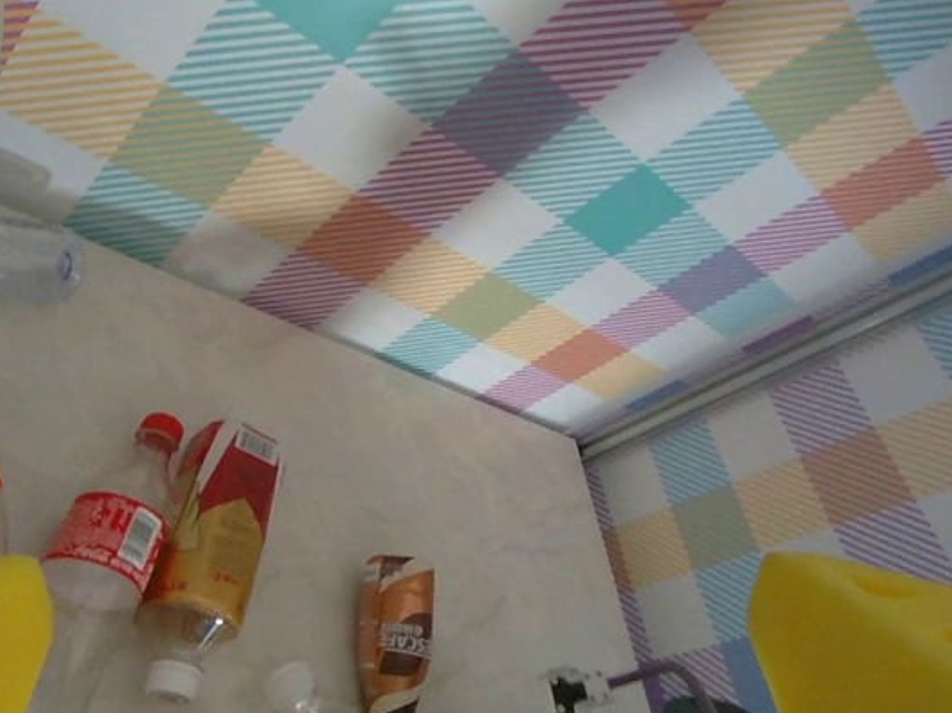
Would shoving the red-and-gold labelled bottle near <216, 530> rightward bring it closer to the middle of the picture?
Yes.
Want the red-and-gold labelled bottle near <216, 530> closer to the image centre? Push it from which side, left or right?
Left.
